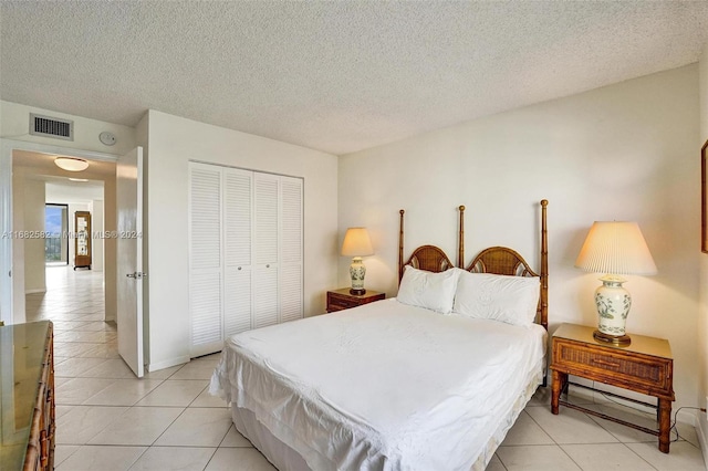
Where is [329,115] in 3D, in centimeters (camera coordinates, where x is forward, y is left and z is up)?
(311, 25, 118)

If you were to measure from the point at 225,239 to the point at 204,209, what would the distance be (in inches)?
15.8

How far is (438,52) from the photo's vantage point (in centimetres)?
201

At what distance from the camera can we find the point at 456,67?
220 cm

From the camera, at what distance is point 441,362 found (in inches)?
69.4

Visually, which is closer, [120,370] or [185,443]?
[185,443]

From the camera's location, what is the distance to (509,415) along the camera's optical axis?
73.7 inches

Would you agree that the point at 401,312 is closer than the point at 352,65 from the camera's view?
No

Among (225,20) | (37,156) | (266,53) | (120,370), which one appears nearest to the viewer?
(225,20)

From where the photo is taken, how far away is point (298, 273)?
4.34 m

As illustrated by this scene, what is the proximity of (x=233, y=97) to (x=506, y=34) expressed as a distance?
6.92 ft

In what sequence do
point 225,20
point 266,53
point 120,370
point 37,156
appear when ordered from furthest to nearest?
point 37,156 > point 120,370 > point 266,53 > point 225,20

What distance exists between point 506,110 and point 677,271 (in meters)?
1.81

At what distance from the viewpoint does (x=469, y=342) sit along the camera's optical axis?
2.09 metres

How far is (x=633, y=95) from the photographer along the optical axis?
238 cm

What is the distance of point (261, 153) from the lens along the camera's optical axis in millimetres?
3852

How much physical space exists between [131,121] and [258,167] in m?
1.33

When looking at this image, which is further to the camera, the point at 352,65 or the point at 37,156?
the point at 37,156

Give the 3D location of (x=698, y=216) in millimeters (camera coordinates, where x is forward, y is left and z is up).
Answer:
(2127, -2319, 130)

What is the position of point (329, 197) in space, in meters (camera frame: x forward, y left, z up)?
(4.66, 0.37, 0.56)

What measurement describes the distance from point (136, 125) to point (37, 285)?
19.3ft

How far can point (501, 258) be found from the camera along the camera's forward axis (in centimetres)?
299

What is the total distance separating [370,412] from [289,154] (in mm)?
3491
